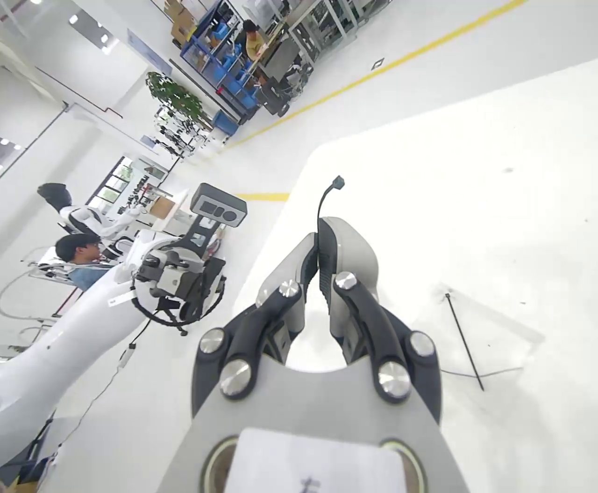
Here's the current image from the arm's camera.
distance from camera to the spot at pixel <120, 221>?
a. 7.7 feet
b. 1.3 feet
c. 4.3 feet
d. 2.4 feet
a
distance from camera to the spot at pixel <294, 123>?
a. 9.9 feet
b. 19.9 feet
a
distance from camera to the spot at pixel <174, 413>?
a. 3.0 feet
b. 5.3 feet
b
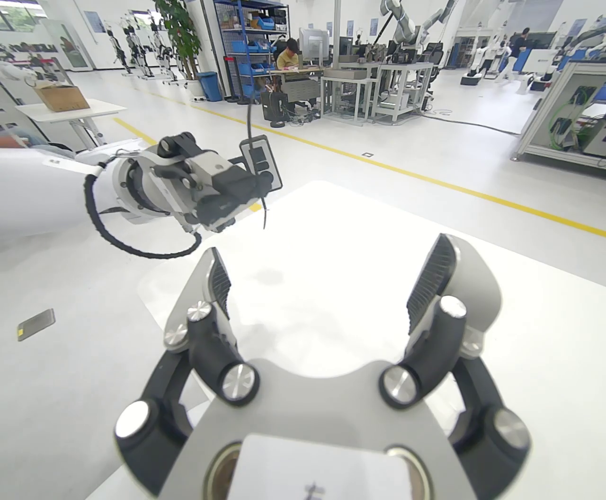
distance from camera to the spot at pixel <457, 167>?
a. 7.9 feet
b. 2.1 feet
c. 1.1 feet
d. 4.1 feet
a
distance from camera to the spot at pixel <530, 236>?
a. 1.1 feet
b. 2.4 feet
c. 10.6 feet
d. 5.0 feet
d
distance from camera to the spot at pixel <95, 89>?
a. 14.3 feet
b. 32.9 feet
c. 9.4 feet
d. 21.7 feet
a
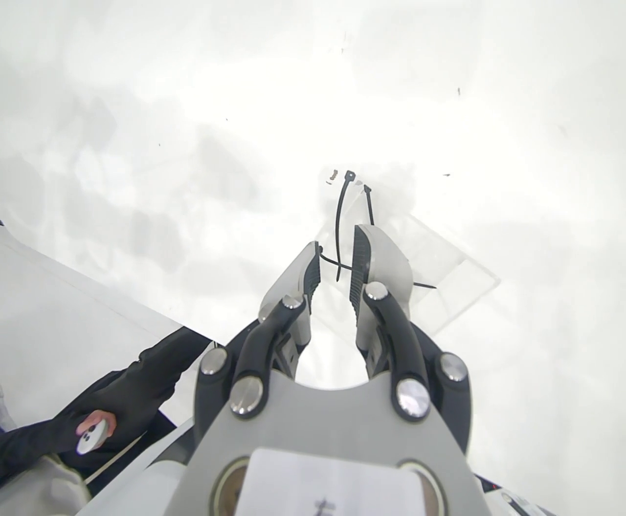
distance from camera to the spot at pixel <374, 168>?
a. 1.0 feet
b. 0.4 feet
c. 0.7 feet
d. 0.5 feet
d
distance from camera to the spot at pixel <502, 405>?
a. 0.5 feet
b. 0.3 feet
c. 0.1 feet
a
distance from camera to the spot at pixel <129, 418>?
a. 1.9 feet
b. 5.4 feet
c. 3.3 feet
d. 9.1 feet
a
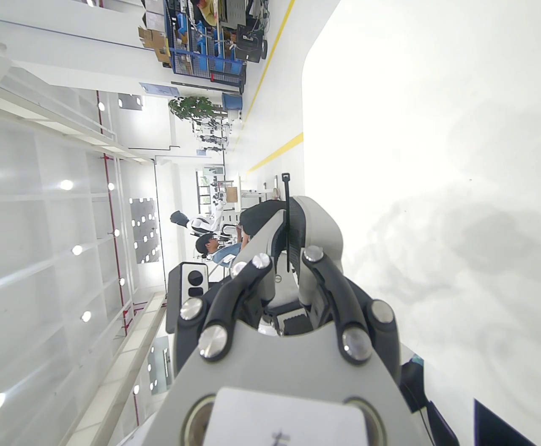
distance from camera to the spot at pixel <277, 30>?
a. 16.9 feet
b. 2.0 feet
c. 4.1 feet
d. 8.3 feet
d
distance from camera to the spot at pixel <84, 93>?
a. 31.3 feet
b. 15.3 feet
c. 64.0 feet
b
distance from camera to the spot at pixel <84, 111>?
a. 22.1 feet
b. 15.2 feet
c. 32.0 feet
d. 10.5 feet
b
